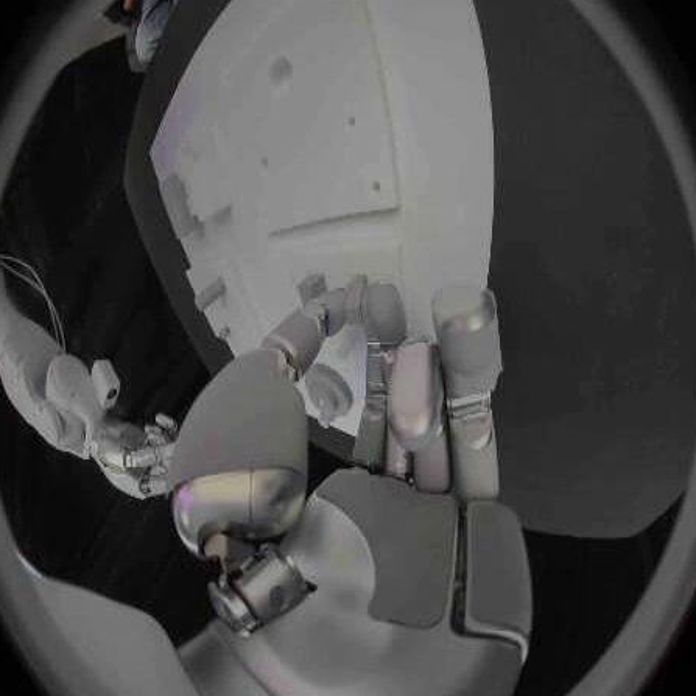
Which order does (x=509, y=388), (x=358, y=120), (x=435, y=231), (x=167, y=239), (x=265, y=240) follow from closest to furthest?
(x=358, y=120) < (x=435, y=231) < (x=509, y=388) < (x=265, y=240) < (x=167, y=239)

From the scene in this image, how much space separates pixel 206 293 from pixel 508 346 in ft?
0.917

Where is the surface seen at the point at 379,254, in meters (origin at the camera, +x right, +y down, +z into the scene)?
(0.018, -0.043, 0.117)

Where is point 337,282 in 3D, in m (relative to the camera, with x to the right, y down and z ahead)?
(-0.008, -0.036, 0.143)

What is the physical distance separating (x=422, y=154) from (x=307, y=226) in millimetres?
86

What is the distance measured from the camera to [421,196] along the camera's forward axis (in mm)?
96

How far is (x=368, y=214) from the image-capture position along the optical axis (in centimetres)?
11.5

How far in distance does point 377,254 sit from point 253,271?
5.51 inches

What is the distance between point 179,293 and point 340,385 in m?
0.448

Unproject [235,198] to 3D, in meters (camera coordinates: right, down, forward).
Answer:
(-0.099, -0.107, 0.154)

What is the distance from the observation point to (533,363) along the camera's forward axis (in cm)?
11.0

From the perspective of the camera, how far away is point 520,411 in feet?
0.440

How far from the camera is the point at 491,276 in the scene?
102 mm

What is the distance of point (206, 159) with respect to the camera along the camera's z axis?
0.127 meters

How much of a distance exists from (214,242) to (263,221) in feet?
0.362

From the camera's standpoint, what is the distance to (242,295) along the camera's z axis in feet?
0.710

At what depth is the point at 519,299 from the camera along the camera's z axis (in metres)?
0.098

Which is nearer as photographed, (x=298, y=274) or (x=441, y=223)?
(x=441, y=223)

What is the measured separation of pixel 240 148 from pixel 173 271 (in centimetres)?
37.4

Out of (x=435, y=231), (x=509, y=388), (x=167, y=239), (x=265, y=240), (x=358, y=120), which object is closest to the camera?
(x=358, y=120)

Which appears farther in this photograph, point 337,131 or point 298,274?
point 298,274

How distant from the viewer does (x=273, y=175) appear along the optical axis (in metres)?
0.119

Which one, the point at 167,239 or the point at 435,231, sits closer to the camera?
the point at 435,231
